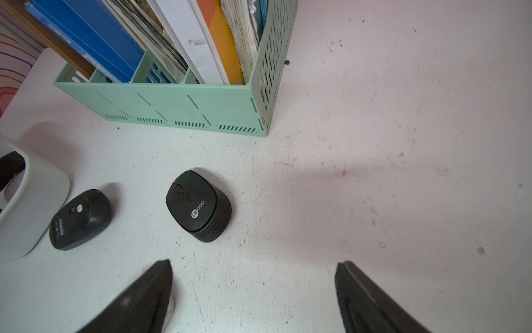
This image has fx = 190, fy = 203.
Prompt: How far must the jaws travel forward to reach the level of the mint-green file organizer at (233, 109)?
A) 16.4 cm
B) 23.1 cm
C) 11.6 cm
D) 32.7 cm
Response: A) 16.4 cm

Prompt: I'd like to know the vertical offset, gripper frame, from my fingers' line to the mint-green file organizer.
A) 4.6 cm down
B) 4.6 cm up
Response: B) 4.6 cm up

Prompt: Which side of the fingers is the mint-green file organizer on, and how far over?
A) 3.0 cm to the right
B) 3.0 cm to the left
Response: B) 3.0 cm to the left

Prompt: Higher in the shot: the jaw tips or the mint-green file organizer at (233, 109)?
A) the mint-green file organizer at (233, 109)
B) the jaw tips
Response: A) the mint-green file organizer at (233, 109)

